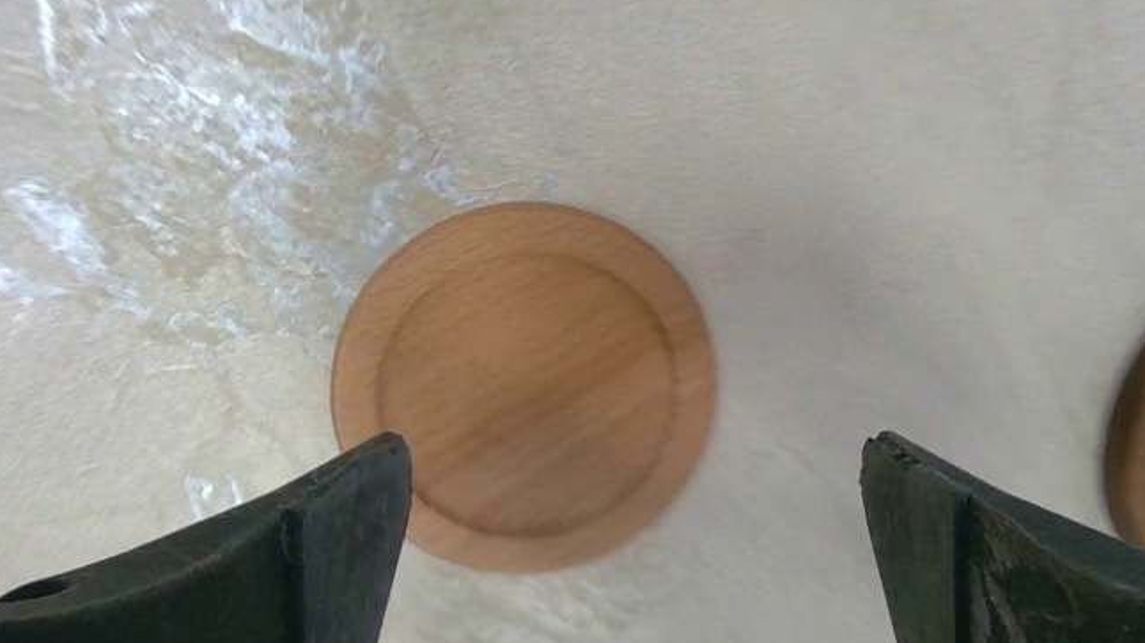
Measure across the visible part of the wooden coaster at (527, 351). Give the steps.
Actual size ≈ 8.9 cm
Edges: (417, 237), (638, 530)
Size in pixels = √((638 - 417)² + (530 - 237)²) = 367 px
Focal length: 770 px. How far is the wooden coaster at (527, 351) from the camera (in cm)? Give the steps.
Distance from the camera = focal length · actual size / size in pixels = 770 · 8.9 / 367 = 18.7 cm
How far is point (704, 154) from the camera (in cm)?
18.1
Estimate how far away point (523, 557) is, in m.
0.193
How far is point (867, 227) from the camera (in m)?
0.195
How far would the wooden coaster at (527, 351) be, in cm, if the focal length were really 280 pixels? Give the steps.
Distance from the camera = focal length · actual size / size in pixels = 280 · 8.9 / 367 = 6.8 cm
